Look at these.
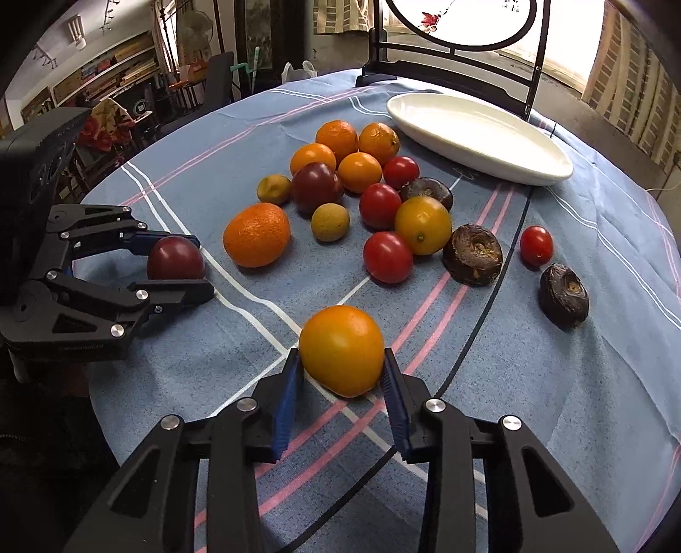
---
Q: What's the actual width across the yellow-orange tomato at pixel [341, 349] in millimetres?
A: about 39 mm
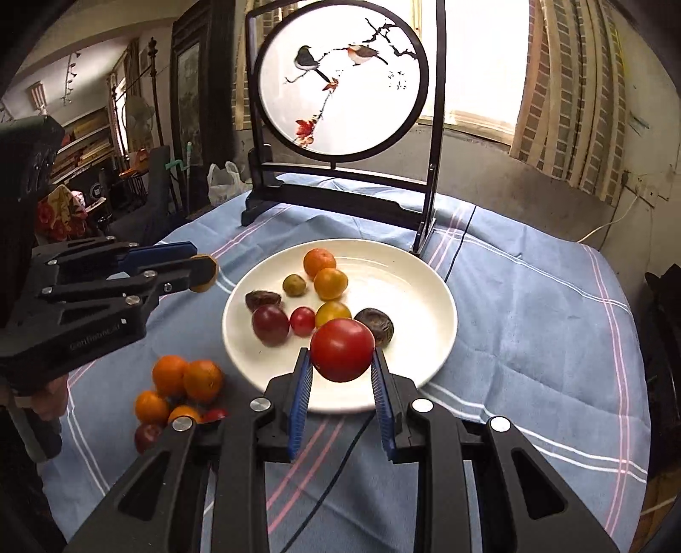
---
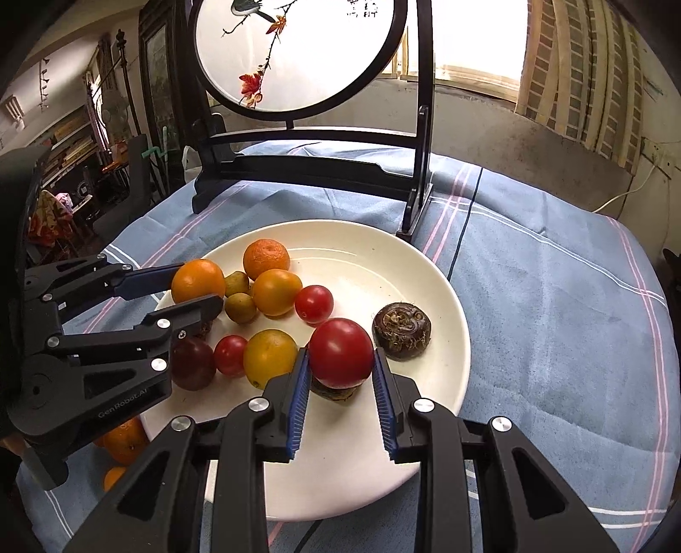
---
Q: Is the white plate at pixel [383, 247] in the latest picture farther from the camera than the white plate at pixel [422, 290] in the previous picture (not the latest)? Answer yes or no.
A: no
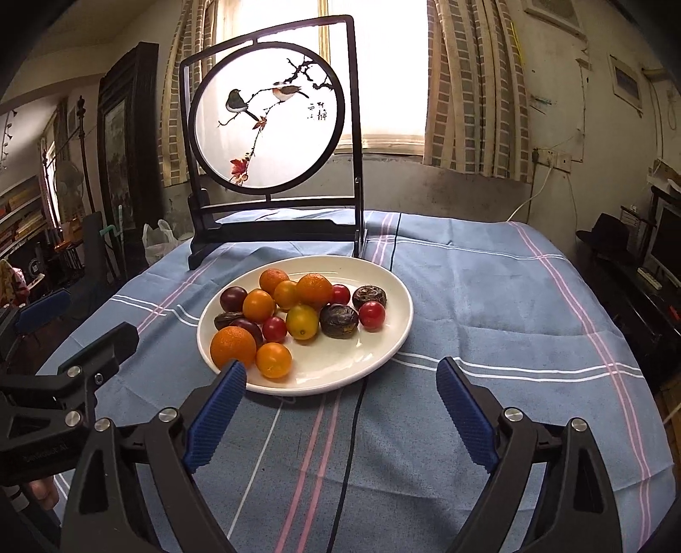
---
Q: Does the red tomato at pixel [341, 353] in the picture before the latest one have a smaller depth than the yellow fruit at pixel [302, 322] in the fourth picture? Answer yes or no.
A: yes
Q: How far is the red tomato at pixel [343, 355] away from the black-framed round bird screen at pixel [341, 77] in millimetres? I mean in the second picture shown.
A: about 401 mm
